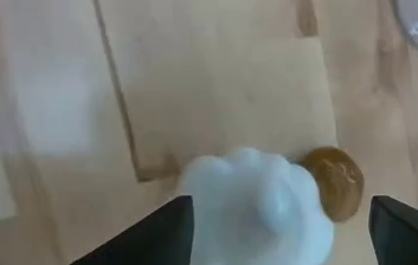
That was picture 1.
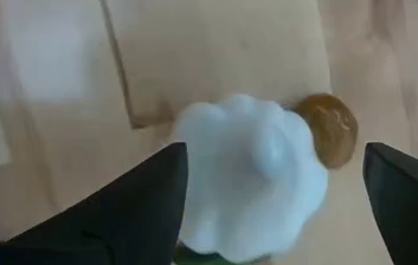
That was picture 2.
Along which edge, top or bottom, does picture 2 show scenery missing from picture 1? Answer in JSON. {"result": "bottom"}
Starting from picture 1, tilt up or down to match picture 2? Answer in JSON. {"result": "down"}
